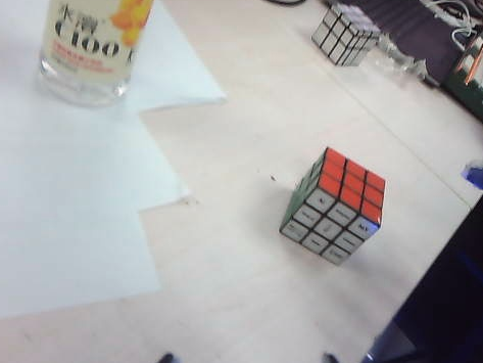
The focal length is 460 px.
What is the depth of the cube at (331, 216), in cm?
36.5
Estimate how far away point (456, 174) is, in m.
0.587
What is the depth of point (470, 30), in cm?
104.2
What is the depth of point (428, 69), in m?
0.742
